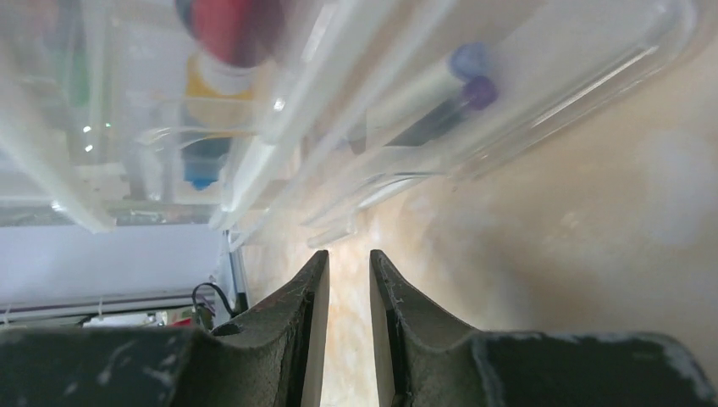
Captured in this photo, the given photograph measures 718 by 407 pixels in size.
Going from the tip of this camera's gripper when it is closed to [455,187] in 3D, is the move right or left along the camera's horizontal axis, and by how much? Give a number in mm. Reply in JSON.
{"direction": "right", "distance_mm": 42}

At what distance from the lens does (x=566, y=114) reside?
0.339 ft

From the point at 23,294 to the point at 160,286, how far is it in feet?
0.718

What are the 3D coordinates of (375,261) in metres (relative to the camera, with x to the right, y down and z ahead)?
(0.006, 0.019, 0.126)

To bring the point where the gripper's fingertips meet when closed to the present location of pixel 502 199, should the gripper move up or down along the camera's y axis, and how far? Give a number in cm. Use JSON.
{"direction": "up", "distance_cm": 2.3}

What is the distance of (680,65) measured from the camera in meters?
0.080

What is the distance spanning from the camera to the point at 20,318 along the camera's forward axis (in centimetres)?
65.8

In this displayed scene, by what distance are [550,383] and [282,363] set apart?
0.145 ft

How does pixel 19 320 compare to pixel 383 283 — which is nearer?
pixel 383 283

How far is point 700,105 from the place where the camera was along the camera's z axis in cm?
7.7

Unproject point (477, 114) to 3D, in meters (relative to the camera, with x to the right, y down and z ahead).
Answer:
(0.043, -0.033, 0.132)

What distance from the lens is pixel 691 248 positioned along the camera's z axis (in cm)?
7.8

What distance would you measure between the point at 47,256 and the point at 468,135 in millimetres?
781

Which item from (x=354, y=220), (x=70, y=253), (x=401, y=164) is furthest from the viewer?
(x=70, y=253)

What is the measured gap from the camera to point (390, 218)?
7.30 inches

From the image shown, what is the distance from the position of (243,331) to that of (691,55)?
0.360 feet

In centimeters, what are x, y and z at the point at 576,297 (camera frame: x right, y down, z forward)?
(6.0, 2.5, 10.0)

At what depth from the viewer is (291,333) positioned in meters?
0.072

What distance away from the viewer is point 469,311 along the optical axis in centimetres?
13.6

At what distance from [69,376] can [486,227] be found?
0.396ft

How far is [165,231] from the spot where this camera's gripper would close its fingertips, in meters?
0.648

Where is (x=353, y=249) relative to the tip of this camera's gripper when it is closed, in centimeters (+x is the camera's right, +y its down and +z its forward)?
(0.0, 0.6, 7.4)

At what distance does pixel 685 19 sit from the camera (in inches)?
3.12

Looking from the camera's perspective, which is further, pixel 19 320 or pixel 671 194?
pixel 19 320

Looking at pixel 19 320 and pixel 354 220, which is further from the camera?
pixel 19 320

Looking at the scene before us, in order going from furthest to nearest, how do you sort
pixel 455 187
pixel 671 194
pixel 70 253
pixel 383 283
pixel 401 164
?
pixel 70 253
pixel 401 164
pixel 455 187
pixel 383 283
pixel 671 194
